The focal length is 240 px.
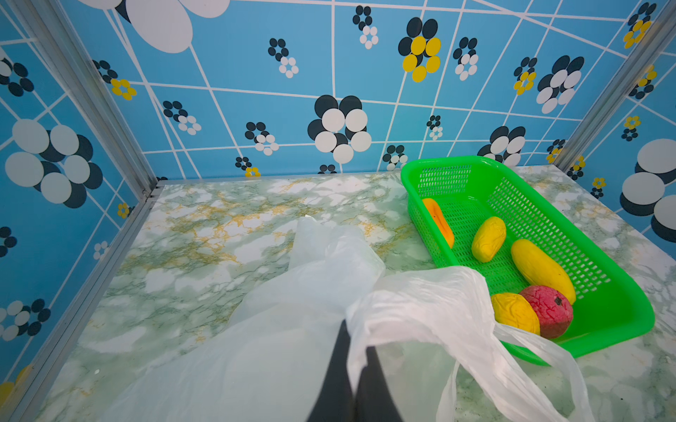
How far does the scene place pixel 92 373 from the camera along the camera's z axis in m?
0.298

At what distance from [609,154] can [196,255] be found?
1.049 metres

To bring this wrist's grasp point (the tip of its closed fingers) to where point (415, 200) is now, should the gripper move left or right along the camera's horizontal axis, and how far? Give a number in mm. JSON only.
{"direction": "right", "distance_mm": 118}

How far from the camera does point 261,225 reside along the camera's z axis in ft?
1.592

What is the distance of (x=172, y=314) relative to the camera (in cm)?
35.3

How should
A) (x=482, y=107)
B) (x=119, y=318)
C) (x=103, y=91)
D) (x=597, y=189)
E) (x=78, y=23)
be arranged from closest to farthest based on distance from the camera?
(x=119, y=318) < (x=78, y=23) < (x=103, y=91) < (x=482, y=107) < (x=597, y=189)

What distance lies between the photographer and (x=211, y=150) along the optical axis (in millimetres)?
557

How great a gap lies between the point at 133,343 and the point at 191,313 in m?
0.068

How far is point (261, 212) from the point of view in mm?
508

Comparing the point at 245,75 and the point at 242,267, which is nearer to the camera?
the point at 242,267

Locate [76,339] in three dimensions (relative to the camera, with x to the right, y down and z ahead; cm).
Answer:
(-37.6, 18.3, 32.3)

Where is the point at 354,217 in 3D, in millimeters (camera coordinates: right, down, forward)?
(4, 44, 523)

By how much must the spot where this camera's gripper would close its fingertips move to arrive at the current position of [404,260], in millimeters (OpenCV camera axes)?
(101, 65, 365)

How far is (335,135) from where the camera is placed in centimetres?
59.2

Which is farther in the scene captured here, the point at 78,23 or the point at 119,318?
the point at 78,23

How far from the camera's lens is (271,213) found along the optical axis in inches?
20.00

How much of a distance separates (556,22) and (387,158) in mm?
456

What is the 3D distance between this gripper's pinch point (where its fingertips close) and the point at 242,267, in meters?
0.381

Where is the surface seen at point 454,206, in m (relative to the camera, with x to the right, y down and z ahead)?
(0.245, 0.024, 0.571)

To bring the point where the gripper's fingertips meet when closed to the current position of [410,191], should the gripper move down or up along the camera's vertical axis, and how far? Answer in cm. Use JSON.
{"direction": "up", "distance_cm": 5.9}

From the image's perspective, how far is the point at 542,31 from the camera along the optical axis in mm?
521

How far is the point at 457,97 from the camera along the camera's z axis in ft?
1.933

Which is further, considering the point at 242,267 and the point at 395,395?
the point at 242,267

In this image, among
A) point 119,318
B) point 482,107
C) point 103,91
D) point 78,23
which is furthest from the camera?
point 482,107

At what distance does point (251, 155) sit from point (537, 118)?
0.781 m

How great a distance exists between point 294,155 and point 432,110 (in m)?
0.363

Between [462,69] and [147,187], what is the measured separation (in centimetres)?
77.6
